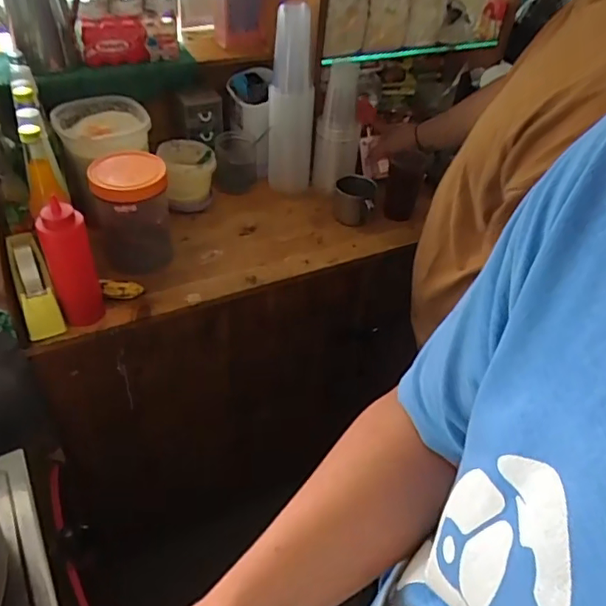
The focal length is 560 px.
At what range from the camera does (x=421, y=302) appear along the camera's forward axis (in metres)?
0.836

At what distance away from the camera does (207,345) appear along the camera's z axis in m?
1.016

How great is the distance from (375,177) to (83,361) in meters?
0.717

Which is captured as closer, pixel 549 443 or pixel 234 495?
pixel 549 443

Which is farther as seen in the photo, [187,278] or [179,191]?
[179,191]

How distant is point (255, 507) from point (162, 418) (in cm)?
33.6

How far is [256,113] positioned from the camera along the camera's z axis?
3.712ft

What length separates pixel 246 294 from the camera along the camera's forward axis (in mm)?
982

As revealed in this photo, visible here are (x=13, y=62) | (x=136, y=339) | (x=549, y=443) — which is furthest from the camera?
(x=13, y=62)

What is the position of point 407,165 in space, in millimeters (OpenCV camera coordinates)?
(208, -273, 1102)

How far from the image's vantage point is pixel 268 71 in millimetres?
1214

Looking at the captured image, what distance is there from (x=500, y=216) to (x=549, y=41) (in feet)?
0.738

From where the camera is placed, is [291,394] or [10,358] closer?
[10,358]

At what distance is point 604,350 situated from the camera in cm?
22.9

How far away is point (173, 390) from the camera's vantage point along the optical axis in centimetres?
105.5

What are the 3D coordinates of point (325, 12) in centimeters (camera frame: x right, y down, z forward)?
(3.9, -49.8, 94.6)

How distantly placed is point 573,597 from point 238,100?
1142 millimetres

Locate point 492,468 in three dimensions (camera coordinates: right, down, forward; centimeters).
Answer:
(9.0, 7.9, 26.7)

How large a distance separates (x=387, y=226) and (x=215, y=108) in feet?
1.436

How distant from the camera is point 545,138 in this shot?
0.519m

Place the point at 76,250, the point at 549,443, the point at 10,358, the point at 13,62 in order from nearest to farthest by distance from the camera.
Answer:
1. the point at 549,443
2. the point at 10,358
3. the point at 76,250
4. the point at 13,62

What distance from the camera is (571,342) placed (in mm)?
244

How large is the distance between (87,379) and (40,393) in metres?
0.076
